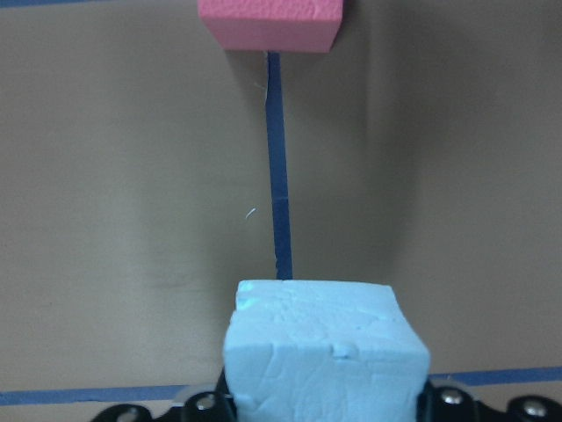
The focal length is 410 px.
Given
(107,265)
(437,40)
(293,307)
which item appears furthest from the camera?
(107,265)

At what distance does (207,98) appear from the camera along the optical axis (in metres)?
0.230

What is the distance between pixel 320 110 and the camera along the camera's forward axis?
23.1 cm

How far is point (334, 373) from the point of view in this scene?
0.378ft

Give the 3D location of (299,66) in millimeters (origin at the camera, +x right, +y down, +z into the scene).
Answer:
(9, -81, 227)

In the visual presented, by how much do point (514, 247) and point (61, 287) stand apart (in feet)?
0.905

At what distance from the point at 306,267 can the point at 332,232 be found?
0.087 ft

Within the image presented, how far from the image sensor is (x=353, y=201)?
0.240 m

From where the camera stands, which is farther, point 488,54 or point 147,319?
point 147,319

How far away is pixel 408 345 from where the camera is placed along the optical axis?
11.7 cm

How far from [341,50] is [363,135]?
0.048m

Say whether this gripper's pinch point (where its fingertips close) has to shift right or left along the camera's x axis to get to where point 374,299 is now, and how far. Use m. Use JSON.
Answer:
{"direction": "right", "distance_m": 0.020}

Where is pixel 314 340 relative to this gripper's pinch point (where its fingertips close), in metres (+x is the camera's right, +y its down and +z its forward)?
(-0.003, -0.021, -0.043)

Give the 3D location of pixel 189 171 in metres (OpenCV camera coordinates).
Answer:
(-0.055, -0.024, 0.237)

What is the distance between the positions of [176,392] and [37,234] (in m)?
0.130

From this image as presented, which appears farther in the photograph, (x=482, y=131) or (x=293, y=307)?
(x=482, y=131)

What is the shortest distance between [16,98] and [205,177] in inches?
4.55

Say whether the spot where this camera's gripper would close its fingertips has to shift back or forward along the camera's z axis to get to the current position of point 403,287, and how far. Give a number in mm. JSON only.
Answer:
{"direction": "forward", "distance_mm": 88}

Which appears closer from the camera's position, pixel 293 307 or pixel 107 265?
pixel 293 307

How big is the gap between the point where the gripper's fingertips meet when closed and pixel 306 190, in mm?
105

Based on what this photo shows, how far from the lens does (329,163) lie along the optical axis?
0.236 m

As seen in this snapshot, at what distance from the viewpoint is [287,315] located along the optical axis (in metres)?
0.132

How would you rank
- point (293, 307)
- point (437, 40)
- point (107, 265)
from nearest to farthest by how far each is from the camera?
1. point (293, 307)
2. point (437, 40)
3. point (107, 265)

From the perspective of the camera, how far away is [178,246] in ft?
0.804

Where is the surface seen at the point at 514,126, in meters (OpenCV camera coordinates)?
(0.131, -0.049, 0.232)

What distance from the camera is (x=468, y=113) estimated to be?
23.1 centimetres

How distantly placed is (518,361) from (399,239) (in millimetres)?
112
